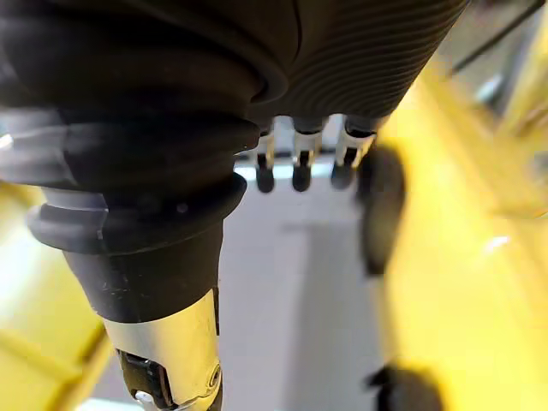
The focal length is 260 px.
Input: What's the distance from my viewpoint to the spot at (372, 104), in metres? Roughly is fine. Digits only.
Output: 0.09
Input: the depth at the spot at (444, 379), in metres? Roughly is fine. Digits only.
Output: 0.25
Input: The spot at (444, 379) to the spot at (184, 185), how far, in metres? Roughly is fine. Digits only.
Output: 0.32
